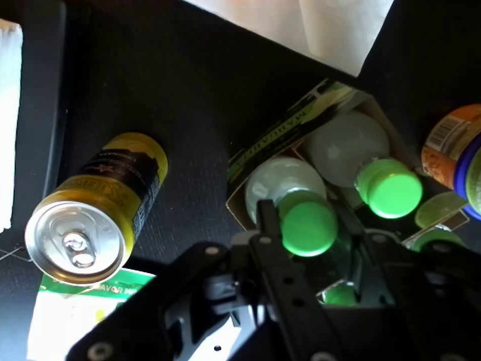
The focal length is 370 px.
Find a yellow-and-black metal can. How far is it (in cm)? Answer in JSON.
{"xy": [98, 200], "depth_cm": 20.2}
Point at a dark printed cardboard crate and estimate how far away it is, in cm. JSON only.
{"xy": [284, 132], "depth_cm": 26.9}
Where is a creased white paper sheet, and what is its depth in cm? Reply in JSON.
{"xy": [314, 30], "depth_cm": 28.9}
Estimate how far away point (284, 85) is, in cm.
31.6
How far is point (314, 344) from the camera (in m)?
0.07
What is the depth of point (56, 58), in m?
0.27
